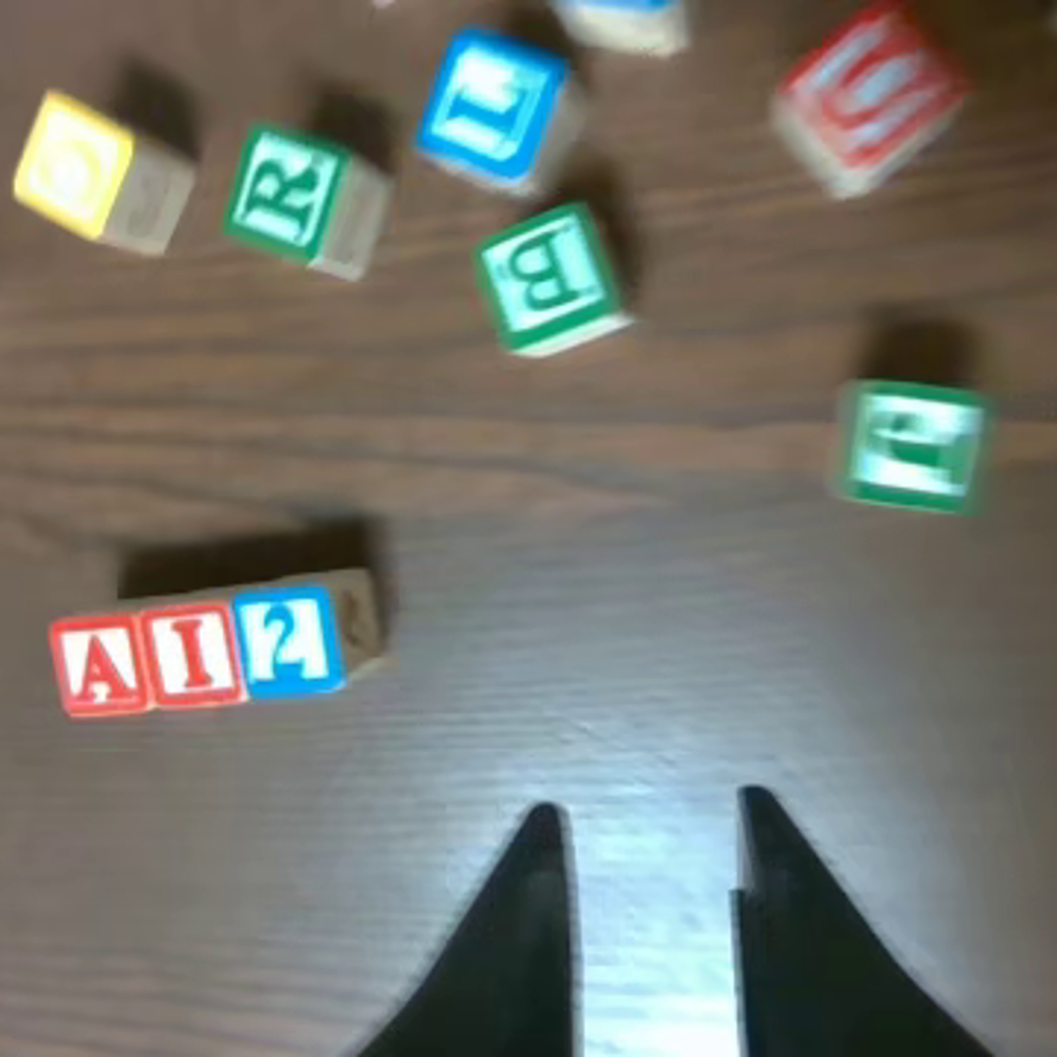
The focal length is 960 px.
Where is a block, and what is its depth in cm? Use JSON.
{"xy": [101, 177], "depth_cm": 25.9}
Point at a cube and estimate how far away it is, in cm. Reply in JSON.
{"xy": [312, 195], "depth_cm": 25.1}
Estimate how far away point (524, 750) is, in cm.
29.3
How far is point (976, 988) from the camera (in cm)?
28.0
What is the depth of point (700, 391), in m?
0.272
